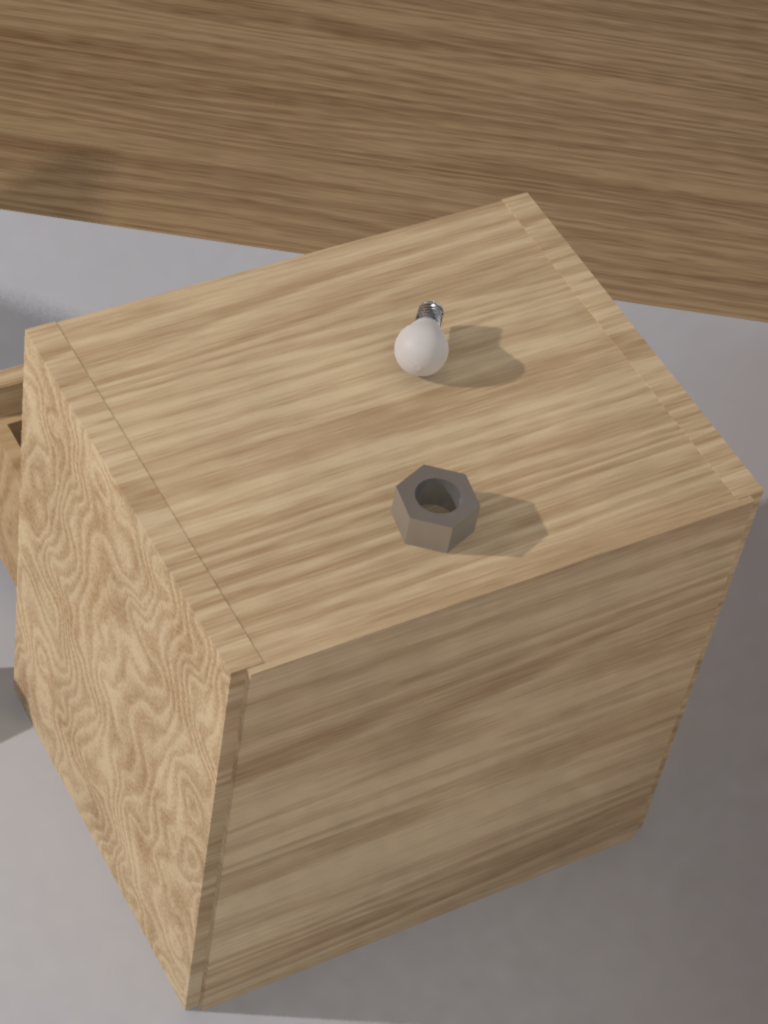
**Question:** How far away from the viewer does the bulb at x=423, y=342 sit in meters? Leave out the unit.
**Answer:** 1.131

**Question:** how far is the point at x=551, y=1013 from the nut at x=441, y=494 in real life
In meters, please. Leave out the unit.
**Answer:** 0.303

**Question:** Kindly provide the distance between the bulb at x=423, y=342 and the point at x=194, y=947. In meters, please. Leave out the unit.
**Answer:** 0.302

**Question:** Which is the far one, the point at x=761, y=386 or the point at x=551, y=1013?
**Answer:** point at x=761, y=386

